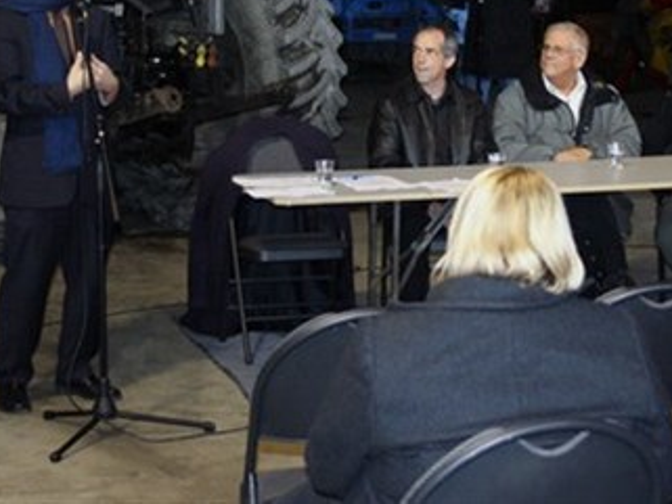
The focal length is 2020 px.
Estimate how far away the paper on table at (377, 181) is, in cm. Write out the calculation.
Edges: (336, 182), (409, 183)
Real size: about 21.3 cm
Size in the image = sqrt((409 - 336)^2 + (183 - 182)^2) = 73 px
Depth = focal length * real size / size in the image = 2020 * 21.3 / 73 = 589.4 cm
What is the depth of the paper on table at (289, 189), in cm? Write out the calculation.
Edges: (243, 188), (333, 188)
Real size: about 25.3 cm
Size in the image = 333 - 243 = 90 px
Depth = focal length * real size / size in the image = 2020 * 25.3 / 90 = 567.8 cm
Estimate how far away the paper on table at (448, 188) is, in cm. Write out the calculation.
Edges: (422, 185), (469, 180)
Real size: about 13.5 cm
Size in the image = sqrt((469 - 422)^2 + (185 - 180)^2) = 47 px
Depth = focal length * real size / size in the image = 2020 * 13.5 / 47 = 580.2 cm
